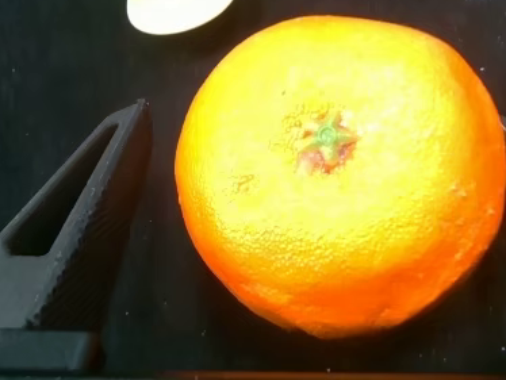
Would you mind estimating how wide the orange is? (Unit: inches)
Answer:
2.6
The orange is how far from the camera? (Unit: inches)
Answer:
3.2
